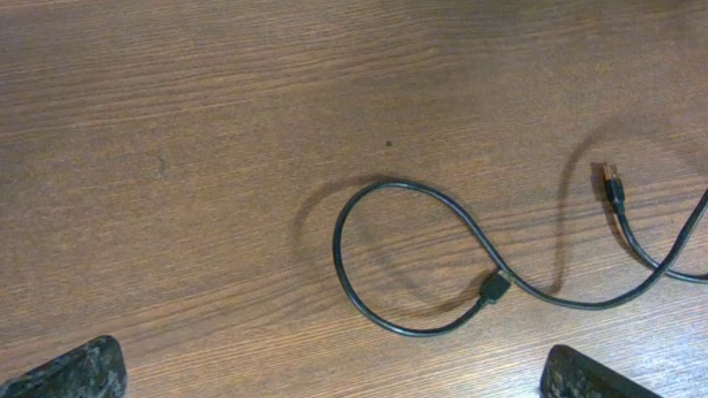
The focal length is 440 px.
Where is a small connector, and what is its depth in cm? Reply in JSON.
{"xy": [495, 285], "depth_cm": 33.2}
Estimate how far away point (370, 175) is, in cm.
34.2
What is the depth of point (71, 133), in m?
0.324
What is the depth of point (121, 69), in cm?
33.6
